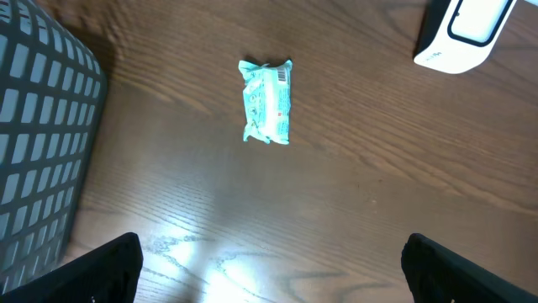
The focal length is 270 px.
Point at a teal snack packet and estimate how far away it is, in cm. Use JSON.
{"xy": [268, 100], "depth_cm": 38.7}
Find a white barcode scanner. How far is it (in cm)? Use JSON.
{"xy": [466, 30], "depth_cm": 37.6}
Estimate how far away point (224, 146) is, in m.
0.422
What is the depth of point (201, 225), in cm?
42.3
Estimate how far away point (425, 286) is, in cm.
8.2
